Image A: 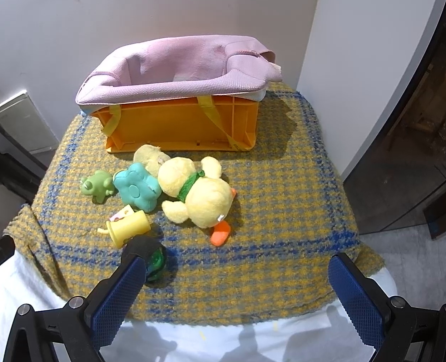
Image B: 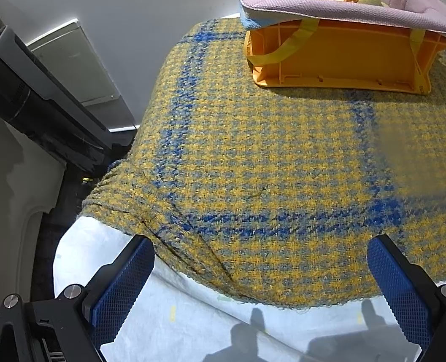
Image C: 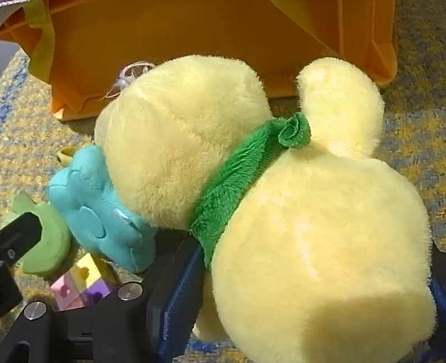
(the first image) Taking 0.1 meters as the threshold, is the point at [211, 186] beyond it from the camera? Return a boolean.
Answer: True
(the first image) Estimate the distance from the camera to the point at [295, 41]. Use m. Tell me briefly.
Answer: 0.489 meters or so.
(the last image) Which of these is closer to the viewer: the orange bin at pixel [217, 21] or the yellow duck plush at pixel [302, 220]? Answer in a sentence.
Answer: The yellow duck plush is closer.
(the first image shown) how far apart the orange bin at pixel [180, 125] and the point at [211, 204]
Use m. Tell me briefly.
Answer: Approximately 0.156 meters.
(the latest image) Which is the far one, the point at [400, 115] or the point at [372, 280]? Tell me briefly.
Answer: the point at [400, 115]
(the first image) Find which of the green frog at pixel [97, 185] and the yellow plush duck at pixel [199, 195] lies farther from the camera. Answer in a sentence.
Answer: It would be the green frog.
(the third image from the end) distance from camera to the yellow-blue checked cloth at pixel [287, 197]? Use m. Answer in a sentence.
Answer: I'd estimate 0.334 meters.
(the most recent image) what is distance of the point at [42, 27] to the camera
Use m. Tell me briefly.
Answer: Close to 0.201 meters.
